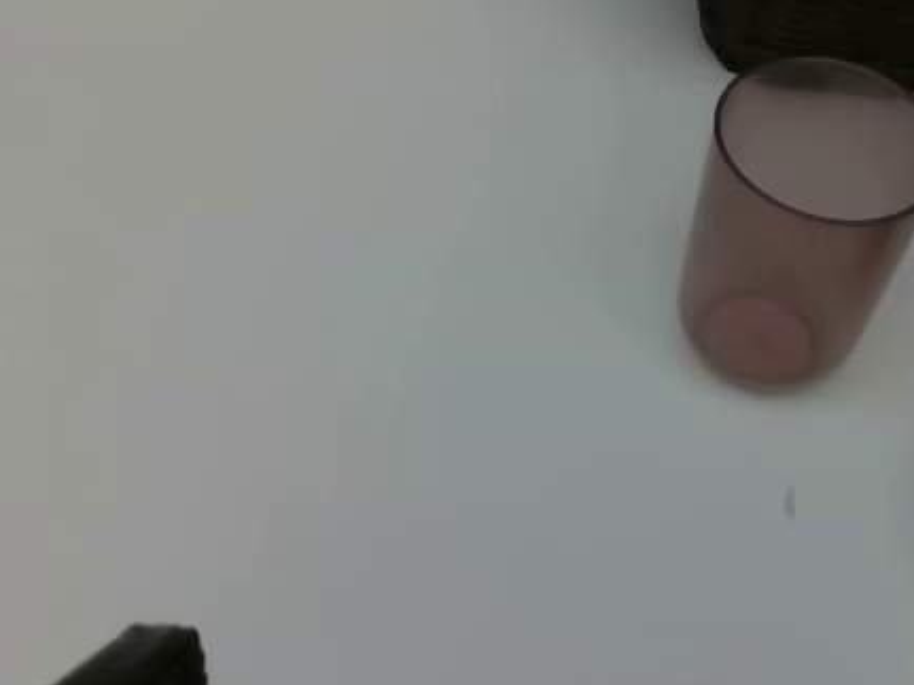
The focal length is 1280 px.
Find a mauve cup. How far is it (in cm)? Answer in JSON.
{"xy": [825, 168], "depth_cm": 40.6}
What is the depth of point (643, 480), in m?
0.410
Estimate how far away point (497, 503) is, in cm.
39.9
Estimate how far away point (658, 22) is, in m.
0.540
